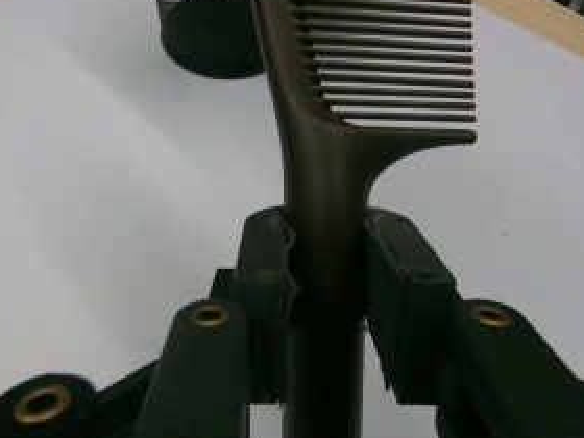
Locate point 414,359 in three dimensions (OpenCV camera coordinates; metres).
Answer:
(0.020, 0.023, 0.075)

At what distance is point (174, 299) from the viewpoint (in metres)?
0.19

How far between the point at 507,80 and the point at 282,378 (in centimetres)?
27.7

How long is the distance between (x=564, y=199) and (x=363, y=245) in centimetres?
19.8

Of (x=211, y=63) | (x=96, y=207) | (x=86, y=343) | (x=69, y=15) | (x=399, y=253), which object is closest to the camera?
(x=399, y=253)

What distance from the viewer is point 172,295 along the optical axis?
19.4 cm

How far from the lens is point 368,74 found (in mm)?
93

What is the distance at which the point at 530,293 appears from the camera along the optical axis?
209 mm

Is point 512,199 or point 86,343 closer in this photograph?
point 86,343

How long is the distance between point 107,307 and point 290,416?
12.1 cm

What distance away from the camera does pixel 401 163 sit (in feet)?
0.80

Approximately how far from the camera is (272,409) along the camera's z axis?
17.3 cm

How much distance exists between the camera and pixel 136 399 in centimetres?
6.6

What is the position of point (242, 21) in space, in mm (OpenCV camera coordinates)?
(-26, -105, 240)

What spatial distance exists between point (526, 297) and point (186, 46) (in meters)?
0.22

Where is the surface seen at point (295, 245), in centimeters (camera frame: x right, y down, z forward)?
(0.1, 0.5, 9.3)

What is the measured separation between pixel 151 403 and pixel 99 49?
10.82 inches

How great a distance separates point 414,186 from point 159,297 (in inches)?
5.41

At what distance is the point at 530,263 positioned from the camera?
0.716 feet

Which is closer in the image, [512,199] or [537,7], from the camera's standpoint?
[512,199]

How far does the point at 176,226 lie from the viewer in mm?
212

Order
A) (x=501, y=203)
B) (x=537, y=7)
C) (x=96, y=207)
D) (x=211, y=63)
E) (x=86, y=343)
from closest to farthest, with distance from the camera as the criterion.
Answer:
(x=86, y=343) → (x=96, y=207) → (x=501, y=203) → (x=211, y=63) → (x=537, y=7)
